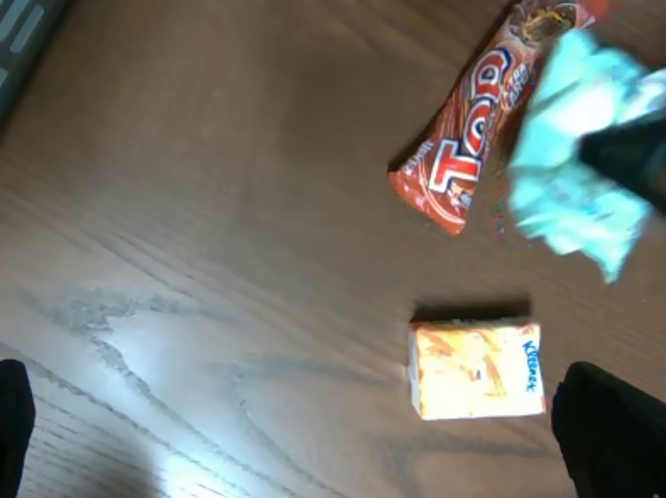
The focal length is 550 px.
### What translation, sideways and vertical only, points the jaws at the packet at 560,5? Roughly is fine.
Right 16 centimetres, up 3 centimetres

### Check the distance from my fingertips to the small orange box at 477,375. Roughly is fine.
25 centimetres

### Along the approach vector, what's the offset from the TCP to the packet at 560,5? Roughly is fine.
27 centimetres

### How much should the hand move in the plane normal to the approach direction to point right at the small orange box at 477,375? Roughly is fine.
Right 10 centimetres, down 15 centimetres

